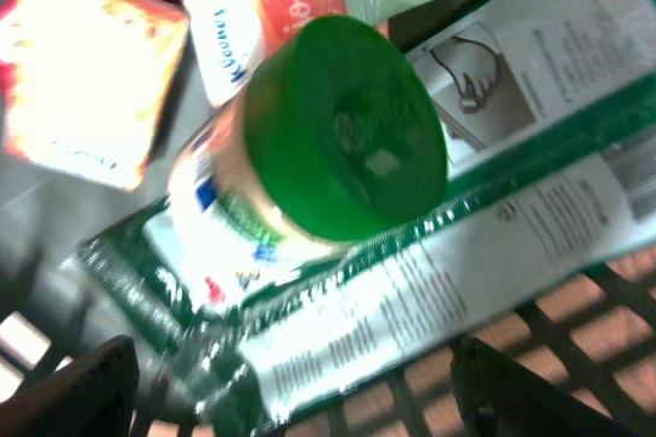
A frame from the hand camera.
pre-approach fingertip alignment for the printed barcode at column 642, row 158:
148 millimeters right, 22 millimeters up
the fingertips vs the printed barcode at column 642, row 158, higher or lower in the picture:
lower
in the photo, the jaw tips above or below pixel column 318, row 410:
above
